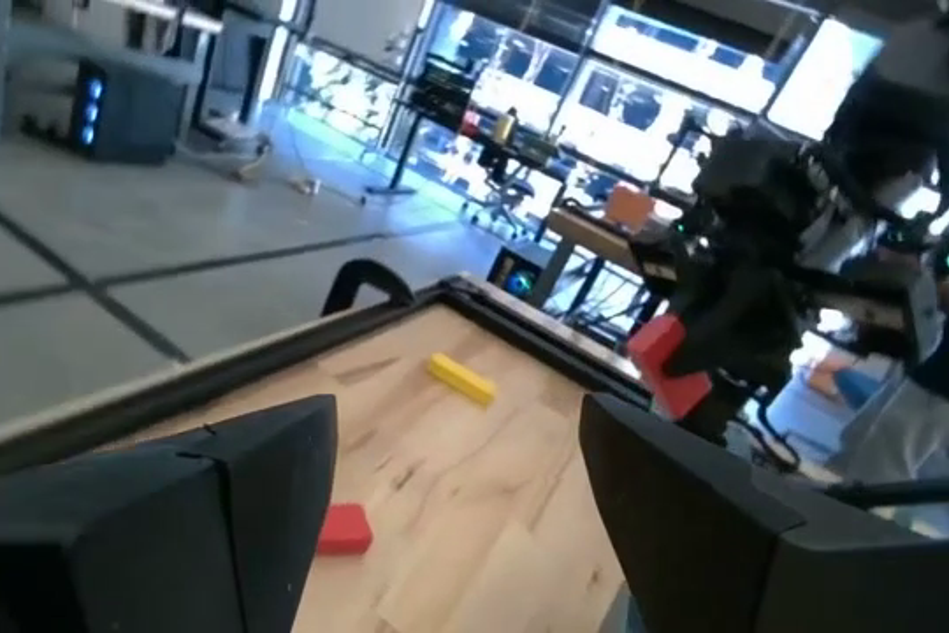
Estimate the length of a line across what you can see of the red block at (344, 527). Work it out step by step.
Actual size ≈ 3.0 cm
Endpoints: (344, 505), (344, 554)
Apparent size = 554 - 505 = 49 px
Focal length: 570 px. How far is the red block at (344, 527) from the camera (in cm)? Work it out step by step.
Depth = focal length · actual size / apparent size = 570 · 3.0 / 49 = 34.9 cm
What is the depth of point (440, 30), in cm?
448.2
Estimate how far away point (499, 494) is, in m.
0.465
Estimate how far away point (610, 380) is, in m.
0.731
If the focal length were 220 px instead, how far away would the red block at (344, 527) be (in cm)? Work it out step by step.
Depth = focal length · actual size / apparent size = 220 · 3.0 / 49 = 13.5 cm
